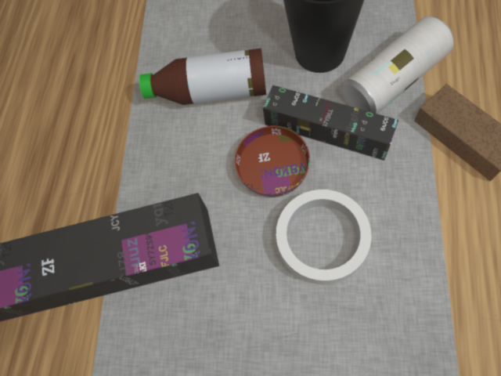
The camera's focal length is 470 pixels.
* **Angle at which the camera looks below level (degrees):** 68 degrees
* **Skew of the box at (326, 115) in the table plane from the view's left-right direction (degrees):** 22 degrees
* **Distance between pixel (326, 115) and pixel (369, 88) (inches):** 2 inches
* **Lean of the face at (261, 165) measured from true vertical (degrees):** 90 degrees
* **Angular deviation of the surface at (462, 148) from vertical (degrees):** 0 degrees
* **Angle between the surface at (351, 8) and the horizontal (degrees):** 83 degrees
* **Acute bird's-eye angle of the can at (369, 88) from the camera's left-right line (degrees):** 40 degrees
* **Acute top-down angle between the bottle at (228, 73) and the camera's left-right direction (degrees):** 4 degrees
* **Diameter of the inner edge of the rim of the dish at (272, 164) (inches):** 3 inches
